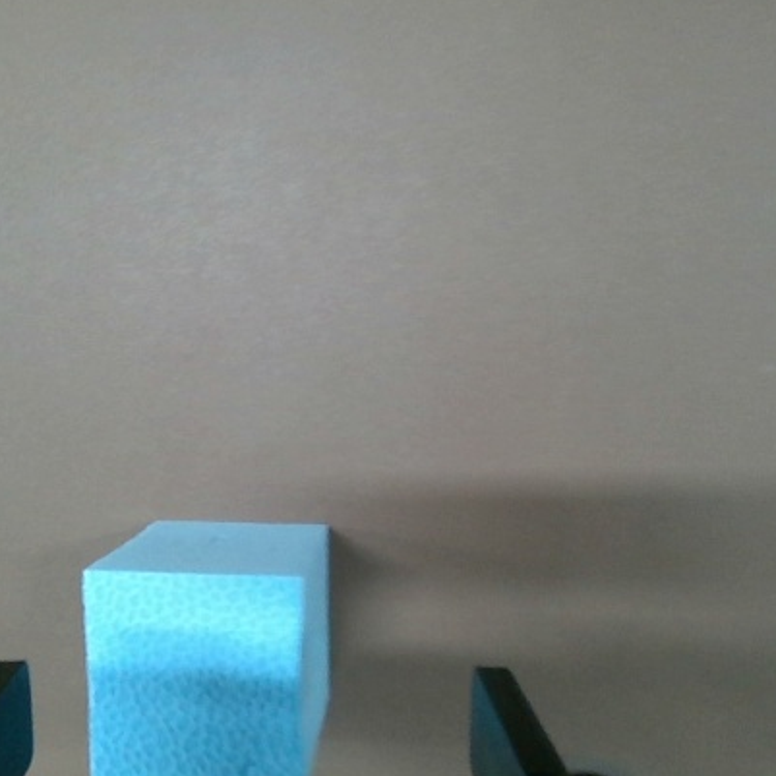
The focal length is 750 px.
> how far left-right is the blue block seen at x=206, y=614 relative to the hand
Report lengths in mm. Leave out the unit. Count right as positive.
-13
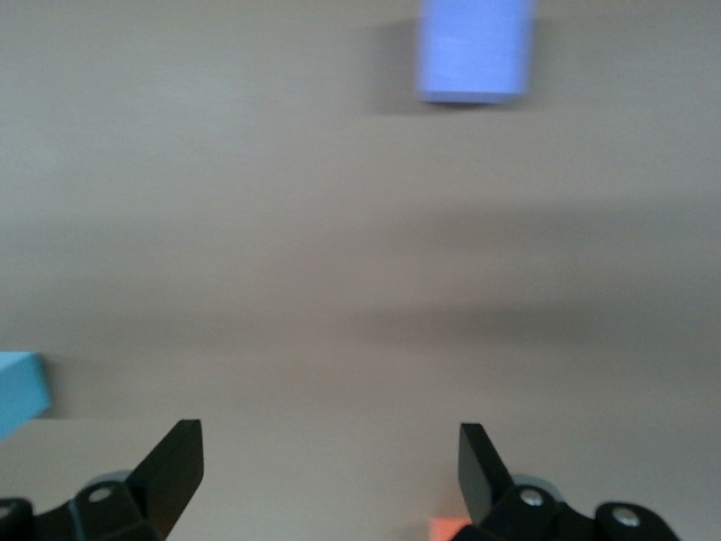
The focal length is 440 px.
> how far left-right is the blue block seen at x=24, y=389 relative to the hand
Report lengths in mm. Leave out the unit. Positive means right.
-306
